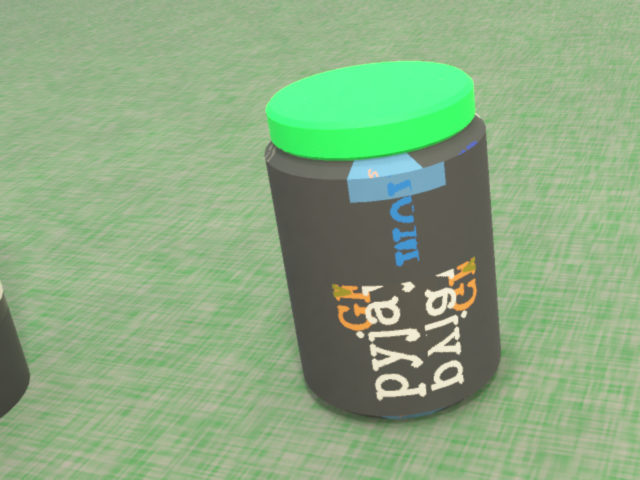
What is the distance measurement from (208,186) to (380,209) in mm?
346

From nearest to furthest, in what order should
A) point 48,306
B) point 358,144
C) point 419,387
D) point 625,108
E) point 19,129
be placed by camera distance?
point 358,144, point 419,387, point 48,306, point 625,108, point 19,129

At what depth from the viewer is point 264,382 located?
1.380 ft

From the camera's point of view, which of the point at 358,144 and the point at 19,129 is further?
the point at 19,129

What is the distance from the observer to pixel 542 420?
0.367 meters

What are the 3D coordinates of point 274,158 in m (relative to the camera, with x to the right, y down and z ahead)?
(-0.018, -0.032, 0.357)

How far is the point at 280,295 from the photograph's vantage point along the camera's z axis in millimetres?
496

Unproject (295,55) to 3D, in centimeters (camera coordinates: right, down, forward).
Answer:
(-2.7, -20.0, 99.3)

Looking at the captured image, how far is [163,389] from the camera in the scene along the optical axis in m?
0.427

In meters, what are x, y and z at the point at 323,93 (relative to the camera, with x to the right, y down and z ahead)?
(0.001, -0.058, 0.365)

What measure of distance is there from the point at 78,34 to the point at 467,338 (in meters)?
1.060

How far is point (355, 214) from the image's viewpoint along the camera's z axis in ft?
1.105

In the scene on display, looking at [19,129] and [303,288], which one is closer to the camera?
[303,288]

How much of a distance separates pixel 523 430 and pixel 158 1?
4.041ft

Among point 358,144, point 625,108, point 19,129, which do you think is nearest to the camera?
point 358,144

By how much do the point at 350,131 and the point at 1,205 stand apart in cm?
44.2

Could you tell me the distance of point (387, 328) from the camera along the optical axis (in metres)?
0.356

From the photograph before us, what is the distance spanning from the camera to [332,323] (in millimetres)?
364

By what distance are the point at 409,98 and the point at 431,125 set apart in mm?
18

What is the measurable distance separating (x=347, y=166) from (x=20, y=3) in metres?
1.490

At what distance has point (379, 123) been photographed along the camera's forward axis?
325mm

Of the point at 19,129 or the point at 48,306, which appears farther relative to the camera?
the point at 19,129

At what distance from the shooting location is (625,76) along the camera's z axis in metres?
0.760
